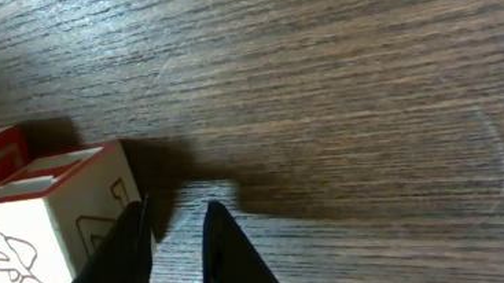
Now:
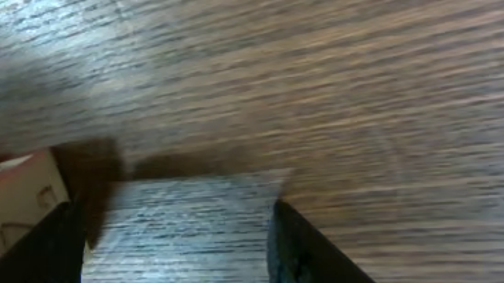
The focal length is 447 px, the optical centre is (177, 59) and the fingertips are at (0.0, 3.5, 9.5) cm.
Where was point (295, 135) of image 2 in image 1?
[388, 117]
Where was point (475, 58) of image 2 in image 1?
out of view
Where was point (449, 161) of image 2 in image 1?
out of view
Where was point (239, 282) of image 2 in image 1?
[315, 269]
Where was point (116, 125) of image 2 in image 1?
[189, 102]
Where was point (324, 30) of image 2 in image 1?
[429, 4]
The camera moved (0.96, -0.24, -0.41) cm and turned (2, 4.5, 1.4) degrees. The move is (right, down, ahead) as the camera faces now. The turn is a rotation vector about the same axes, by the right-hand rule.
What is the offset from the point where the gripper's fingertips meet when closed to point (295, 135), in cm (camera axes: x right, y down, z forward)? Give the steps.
Match in image 1: (388, 117)
Lens distortion: small
With the camera's turn undone = (388, 117) rotated by (-2, -4.5, -1.4) degrees = (349, 126)
Parallax in x = 349 − 295 = 54 px
Pixels from centre = 349 − 177 = 172 px
Depth = (focal length × move right − pixels from centre × move ahead) ÷ parallax = (447 × 0.96 − 172 × (-0.41)) ÷ 54 = (429.12 − (-70.52)) ÷ 54 = 499.64 ÷ 54 = 9.3 cm
Right of the camera = (x − centre x) × depth ÷ focal length = (295 − 177) × 9.3 ÷ 447 = 2.5 cm
Down from the camera = (y − centre y) × depth ÷ focal length = (135 − 59) × 9.3 ÷ 447 = 1.6 cm
Offset = (right, down, depth) − fingertips = (2.5, 1.6, 9.3) − (0.0, 3.5, 9.5) = (2.5, -1.9, -0.2) cm
Would the fingertips close on that exact spot? no
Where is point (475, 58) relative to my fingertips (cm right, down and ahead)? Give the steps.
Match in image 1: out of view, so can't triangulate
Depth by eye ≈ 8.1 cm
Right of the camera = (x − centre x) × depth ÷ focal length = (475 − 177) × 8.1 ÷ 447 = 5.4 cm
Down from the camera = (y − centre y) × depth ÷ focal length = (58 − 59) × 8.1 ÷ 447 = 0.0 cm
Offset = (right, down, depth) − fingertips = (5.4, 0.0, 8.1) − (0.0, 3.5, 9.5) = (5.4, -3.5, -1.4) cm
Would the fingertips close on that exact spot? no
